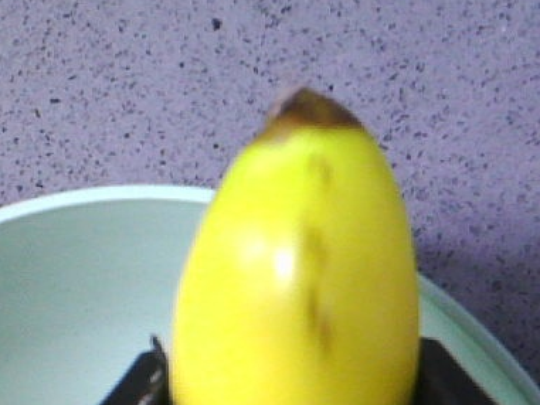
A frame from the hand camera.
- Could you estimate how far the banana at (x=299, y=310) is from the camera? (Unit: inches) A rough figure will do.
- The camera is 3 in from the banana at (x=299, y=310).
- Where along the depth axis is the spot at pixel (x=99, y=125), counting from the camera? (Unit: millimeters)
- Its depth is about 269 mm.
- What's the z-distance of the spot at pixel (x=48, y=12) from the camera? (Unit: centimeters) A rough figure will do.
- Roughly 29 cm.
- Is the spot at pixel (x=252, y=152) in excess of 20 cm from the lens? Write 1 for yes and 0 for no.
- 0
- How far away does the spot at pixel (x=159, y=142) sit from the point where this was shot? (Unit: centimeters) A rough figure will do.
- I'd estimate 26 cm.
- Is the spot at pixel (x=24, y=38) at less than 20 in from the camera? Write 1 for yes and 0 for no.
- 1
